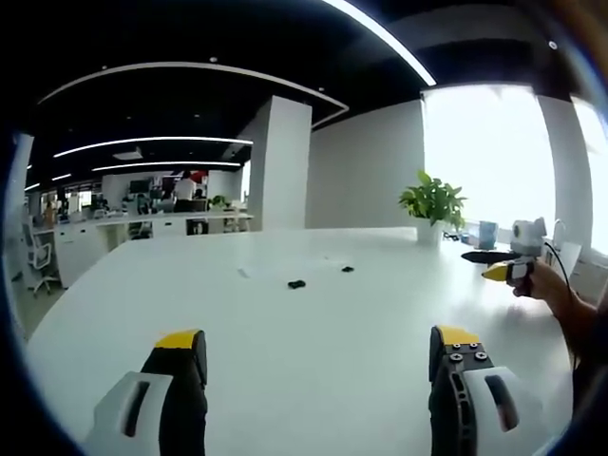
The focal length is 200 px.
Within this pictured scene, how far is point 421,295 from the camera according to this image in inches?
13.13

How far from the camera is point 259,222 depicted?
2716 mm

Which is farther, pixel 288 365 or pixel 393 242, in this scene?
pixel 393 242

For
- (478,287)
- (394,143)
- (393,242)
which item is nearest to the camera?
(478,287)

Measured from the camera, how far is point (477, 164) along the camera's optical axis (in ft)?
5.281

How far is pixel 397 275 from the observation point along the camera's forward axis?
0.441m

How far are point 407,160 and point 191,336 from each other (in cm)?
275.0

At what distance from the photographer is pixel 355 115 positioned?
9.183ft

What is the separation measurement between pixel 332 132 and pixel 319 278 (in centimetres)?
347.0

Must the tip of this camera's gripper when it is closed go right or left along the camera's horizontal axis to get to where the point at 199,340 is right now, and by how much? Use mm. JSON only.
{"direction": "left", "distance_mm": 59}

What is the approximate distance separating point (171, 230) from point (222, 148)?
12.573ft

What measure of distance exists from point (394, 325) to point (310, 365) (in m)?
0.135

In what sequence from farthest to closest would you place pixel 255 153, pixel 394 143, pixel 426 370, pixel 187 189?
pixel 187 189
pixel 255 153
pixel 394 143
pixel 426 370

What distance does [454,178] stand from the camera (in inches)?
74.18

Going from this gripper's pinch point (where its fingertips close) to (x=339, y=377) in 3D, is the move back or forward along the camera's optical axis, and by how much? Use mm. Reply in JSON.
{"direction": "forward", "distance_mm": 32}

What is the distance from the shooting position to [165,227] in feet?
5.606

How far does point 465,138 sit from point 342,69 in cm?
176.8

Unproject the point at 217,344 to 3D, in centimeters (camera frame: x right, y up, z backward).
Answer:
(-10.9, -11.8, -18.6)

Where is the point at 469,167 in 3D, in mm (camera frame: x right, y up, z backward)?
(1798, 822, -1696)

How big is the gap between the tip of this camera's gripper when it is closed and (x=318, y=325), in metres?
0.138

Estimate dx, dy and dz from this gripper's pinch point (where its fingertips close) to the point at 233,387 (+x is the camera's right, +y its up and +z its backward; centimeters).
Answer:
(-6.8, -8.0, -0.7)

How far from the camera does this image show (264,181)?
100.16 inches

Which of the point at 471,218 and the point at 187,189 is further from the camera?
the point at 187,189

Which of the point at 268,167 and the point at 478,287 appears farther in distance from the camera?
the point at 268,167

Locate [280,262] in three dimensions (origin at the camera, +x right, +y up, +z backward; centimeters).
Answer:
(-8.4, -6.1, -51.3)

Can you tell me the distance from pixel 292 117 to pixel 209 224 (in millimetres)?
2938

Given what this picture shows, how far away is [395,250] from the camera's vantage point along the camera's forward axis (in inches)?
28.51
